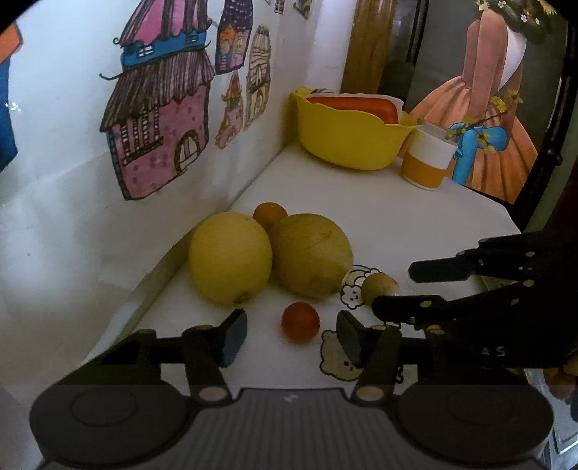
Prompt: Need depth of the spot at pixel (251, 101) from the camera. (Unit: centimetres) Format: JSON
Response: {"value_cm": 20.9}

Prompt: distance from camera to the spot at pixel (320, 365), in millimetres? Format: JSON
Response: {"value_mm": 155}

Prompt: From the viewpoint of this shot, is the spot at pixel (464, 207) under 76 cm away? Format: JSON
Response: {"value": true}

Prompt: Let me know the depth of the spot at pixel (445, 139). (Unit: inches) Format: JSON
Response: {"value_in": 14.1}

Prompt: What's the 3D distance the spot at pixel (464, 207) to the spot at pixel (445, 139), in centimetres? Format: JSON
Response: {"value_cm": 12.2}

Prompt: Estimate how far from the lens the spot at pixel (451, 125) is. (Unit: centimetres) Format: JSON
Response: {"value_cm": 65.4}

